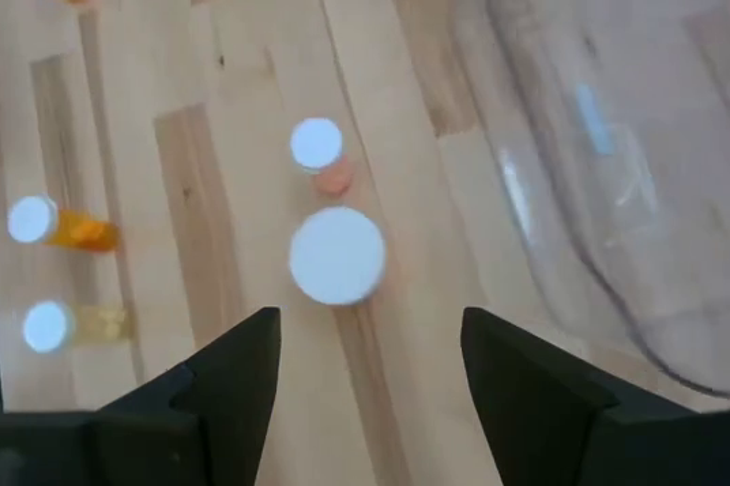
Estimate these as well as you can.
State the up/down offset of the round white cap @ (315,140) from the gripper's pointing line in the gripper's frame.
Up by 2.8 centimetres
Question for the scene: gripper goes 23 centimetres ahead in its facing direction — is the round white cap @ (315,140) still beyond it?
No
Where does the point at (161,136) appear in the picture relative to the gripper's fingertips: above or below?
Above
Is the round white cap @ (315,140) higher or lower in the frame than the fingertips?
Higher
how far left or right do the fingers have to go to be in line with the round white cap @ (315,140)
Left by 1.5 centimetres
